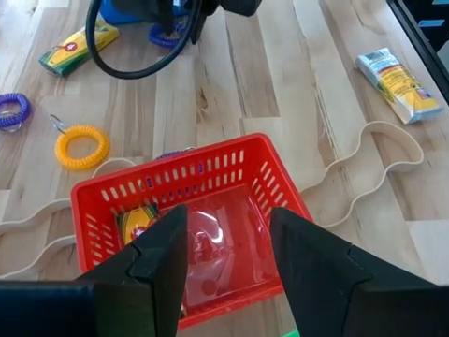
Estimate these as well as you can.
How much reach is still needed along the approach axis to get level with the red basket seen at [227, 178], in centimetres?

It's 15.0 centimetres.

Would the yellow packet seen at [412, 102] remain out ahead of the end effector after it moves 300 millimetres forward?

no

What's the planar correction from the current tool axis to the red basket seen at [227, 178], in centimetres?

Aligning the claw with the red basket seen at [227, 178] in gripper coordinates takes 1.2 centimetres right and 4.1 centimetres down.

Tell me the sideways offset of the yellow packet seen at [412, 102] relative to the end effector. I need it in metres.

0.198 metres right to line up with the yellow packet seen at [412, 102].

